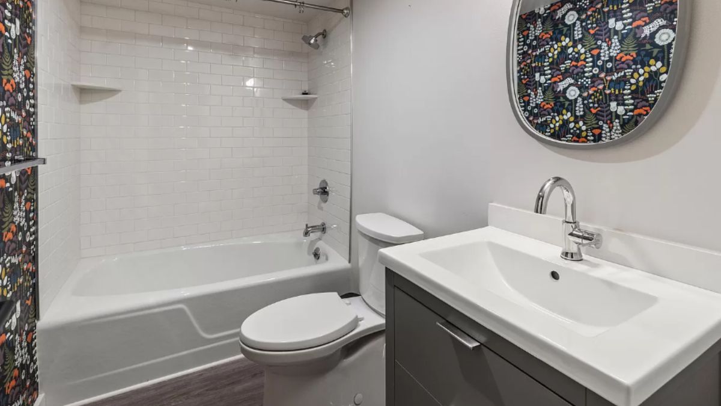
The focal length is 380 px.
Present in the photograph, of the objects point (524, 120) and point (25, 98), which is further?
point (25, 98)

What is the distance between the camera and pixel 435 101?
170 cm

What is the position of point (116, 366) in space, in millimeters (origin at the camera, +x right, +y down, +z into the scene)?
(-1249, 833, 1919)

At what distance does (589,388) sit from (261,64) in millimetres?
2987

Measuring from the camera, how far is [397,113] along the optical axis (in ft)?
6.50

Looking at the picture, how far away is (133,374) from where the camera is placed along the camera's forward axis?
196 cm

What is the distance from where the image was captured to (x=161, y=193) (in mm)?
2748

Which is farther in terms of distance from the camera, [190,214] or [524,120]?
[190,214]

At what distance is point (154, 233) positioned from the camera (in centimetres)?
275

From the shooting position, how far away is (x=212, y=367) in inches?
84.0

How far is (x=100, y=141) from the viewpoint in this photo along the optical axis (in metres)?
2.53

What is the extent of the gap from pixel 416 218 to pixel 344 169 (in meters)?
0.87

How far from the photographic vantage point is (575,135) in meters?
1.13

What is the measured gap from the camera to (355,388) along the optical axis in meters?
1.71

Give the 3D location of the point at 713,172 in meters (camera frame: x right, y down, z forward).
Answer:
(0.81, -0.07, 0.86)

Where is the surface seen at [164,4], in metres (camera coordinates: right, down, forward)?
(-1.37, -1.38, 2.61)

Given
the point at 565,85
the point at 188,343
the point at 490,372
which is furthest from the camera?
the point at 188,343

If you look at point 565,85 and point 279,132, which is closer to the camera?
point 565,85

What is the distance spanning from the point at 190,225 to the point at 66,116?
1052mm

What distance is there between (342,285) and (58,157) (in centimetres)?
177

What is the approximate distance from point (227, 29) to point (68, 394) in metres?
2.48

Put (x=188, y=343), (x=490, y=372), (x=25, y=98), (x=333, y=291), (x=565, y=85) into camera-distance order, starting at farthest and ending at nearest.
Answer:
(x=333, y=291), (x=188, y=343), (x=25, y=98), (x=565, y=85), (x=490, y=372)

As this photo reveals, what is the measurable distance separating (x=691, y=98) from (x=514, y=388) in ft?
2.60
